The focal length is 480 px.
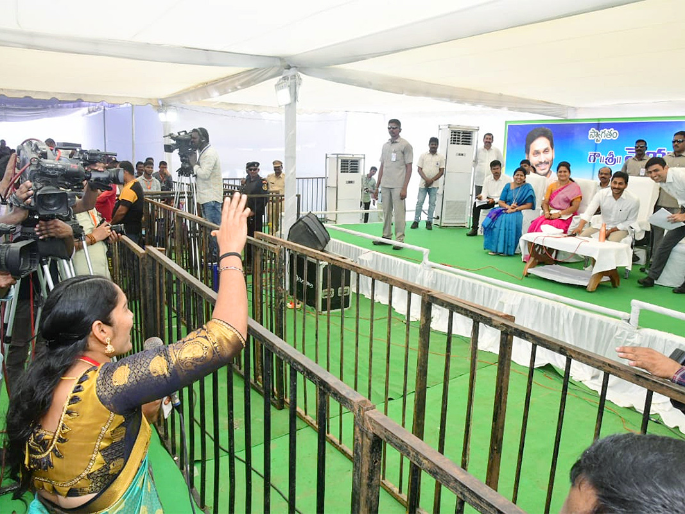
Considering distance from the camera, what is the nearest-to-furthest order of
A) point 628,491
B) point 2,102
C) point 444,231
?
point 628,491 < point 444,231 < point 2,102

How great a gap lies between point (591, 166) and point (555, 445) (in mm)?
8802

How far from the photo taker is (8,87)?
28.6 ft

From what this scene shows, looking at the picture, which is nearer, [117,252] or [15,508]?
[15,508]

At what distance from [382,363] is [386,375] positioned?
1735 millimetres

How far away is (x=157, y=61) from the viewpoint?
5015mm

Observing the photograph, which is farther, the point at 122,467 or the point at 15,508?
the point at 15,508

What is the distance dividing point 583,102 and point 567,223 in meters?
3.50

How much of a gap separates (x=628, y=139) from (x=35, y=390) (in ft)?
32.1

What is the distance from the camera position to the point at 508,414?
353 centimetres

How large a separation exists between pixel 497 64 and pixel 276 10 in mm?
2951

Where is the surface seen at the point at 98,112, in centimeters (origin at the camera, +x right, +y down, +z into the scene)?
(-809, -478, 1620)

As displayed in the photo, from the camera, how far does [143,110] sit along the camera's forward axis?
43.8ft

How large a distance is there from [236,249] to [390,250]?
19.1 ft

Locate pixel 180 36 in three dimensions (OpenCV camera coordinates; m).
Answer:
(-1.49, -2.04, 4.49)

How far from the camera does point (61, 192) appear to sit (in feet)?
7.69

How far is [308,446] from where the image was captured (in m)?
3.07

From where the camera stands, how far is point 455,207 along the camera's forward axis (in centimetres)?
949

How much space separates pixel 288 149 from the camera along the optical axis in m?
5.96

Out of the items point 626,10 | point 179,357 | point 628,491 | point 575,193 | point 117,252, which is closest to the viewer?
point 628,491

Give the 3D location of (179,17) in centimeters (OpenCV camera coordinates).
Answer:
(-128, -189, 383)

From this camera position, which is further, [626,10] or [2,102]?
[2,102]

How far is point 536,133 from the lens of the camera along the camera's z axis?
33.0 feet
